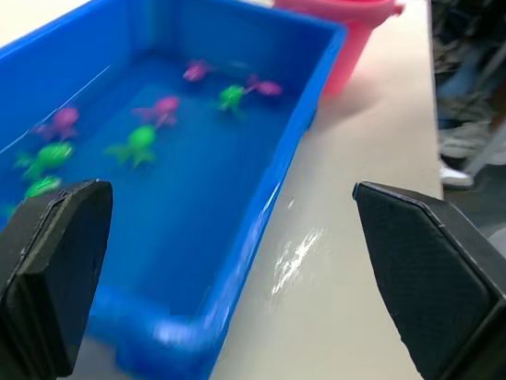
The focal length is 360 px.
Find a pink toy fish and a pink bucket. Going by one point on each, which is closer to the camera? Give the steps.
Pink toy fish: pixel (61, 126), depth ≈ 27.6 cm
Pink bucket: pixel (360, 10), depth ≈ 31.8 cm
Comparison: 27.6 < 31.8
Closer to the camera: pink toy fish
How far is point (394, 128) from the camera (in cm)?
36.7
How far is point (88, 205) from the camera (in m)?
0.078
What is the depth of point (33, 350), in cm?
6.1
